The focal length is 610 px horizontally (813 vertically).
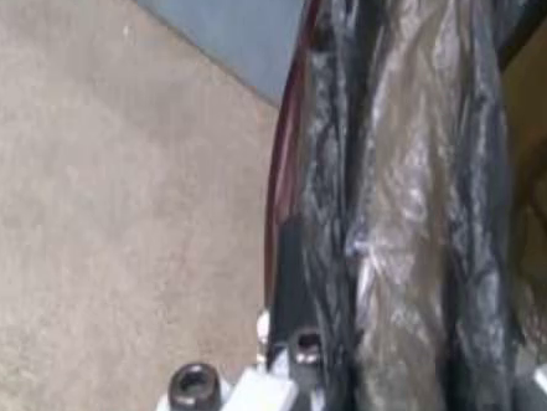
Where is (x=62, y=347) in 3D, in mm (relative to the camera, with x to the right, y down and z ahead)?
(-164, 83, 489)

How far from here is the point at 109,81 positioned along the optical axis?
2.172ft

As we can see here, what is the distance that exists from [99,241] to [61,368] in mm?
98

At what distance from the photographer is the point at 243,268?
1.775 ft

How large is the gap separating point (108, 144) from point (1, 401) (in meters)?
0.217

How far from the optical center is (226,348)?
0.498 m

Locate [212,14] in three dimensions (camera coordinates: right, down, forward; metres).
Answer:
(-0.064, -0.152, 0.651)

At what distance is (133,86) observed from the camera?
2.173 feet

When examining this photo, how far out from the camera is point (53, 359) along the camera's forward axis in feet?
1.579

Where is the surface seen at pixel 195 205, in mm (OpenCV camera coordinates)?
(-72, 0, 574)

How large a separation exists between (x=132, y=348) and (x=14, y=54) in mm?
326

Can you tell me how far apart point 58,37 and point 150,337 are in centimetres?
33.1

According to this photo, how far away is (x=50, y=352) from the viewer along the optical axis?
485mm

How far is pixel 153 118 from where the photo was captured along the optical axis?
635 mm

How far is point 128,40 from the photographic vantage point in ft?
2.312

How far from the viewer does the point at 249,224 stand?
569 millimetres
